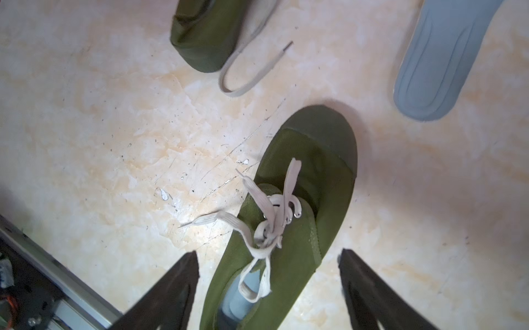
**If the grey-blue insole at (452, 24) and the shoe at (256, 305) exchange spots in this image, where does the grey-blue insole sit relative to the shoe, right or left?**
left

**If this photo were flipped top-to-bottom, on which side would the grey-blue insole appear, right or left?**
right

**Reading the picture downward from its upper edge, which comes last, the grey-blue insole or the shoe?**
the shoe

**In a coordinate system for this image where y increases upward, would the grey-blue insole get a lower y value than the shoe?**
no

